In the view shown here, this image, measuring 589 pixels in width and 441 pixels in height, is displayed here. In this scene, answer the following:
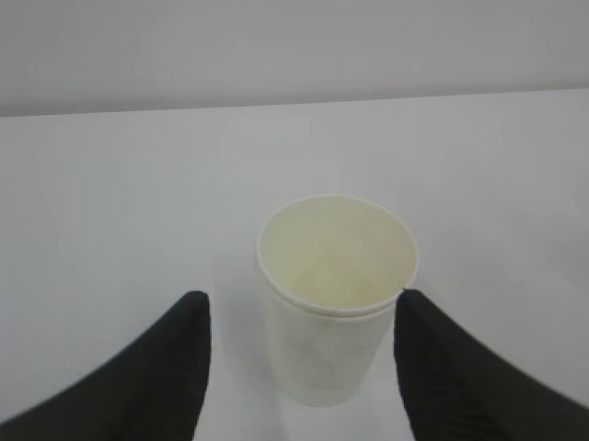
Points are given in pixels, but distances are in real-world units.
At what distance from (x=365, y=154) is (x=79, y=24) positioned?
27.8 centimetres

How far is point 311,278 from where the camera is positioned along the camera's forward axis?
0.24 meters

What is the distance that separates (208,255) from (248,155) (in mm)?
128

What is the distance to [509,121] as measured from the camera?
483mm

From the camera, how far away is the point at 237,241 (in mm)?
307

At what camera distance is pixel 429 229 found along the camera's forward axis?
1.081ft

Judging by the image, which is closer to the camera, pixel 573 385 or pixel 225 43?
pixel 573 385

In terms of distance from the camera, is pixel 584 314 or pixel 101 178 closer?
pixel 584 314

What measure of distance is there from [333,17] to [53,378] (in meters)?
0.39

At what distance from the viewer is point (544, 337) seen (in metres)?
0.26

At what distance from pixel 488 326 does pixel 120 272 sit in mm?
220

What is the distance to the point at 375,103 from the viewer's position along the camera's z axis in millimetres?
500

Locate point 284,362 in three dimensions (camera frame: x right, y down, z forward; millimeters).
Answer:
(-4, 71, 206)

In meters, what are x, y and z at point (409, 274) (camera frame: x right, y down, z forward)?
(0.048, 0.028, 0.187)

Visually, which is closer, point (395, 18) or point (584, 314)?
point (584, 314)

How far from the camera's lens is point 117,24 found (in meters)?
0.41

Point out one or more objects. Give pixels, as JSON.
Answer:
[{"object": "paper cup", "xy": [333, 294]}]

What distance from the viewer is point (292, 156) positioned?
0.40m
